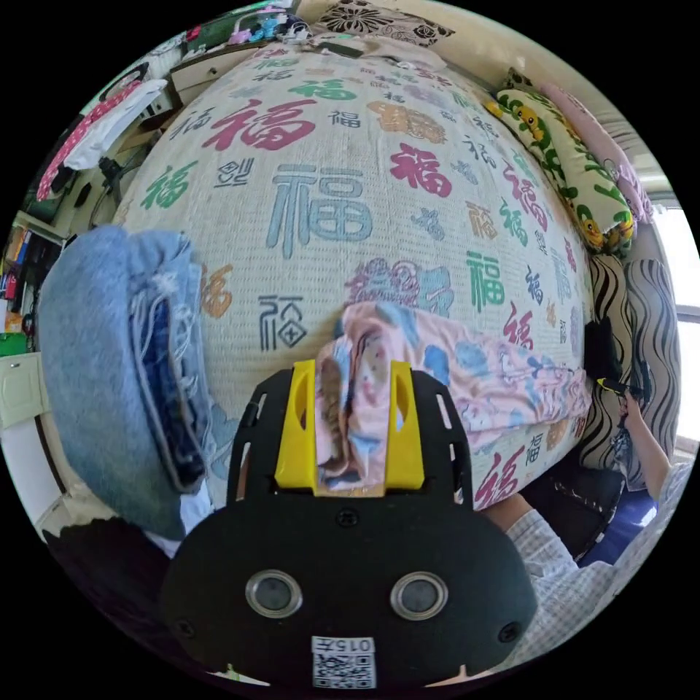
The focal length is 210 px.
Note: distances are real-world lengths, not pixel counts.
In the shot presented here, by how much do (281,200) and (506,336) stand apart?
0.479 meters

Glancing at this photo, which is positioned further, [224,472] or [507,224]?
[507,224]

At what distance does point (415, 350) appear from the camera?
0.978 ft

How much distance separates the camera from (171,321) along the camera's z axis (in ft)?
0.504

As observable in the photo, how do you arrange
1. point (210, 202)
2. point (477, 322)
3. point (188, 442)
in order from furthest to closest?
point (477, 322) → point (210, 202) → point (188, 442)

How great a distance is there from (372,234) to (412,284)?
0.099 metres

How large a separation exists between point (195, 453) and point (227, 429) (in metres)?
0.088

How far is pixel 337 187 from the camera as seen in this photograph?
261 millimetres

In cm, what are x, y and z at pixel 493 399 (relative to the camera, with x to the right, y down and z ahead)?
(27.1, 8.1, 33.4)

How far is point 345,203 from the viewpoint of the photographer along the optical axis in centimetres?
26.6

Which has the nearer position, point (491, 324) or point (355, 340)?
point (355, 340)

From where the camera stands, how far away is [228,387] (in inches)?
9.86

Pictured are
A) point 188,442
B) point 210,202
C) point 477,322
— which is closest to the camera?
point 188,442

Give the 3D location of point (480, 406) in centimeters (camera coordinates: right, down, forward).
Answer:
(23.6, 9.1, 32.5)

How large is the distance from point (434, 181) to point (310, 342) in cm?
39.7

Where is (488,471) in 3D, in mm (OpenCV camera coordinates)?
(323, 270, 374)

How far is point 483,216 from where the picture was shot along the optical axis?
327 millimetres

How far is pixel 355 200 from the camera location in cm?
26.9

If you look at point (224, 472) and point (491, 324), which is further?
point (491, 324)

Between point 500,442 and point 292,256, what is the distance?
554 millimetres

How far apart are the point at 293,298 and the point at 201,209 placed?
223 mm

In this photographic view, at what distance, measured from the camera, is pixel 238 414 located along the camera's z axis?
25.5 centimetres

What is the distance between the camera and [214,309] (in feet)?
0.774
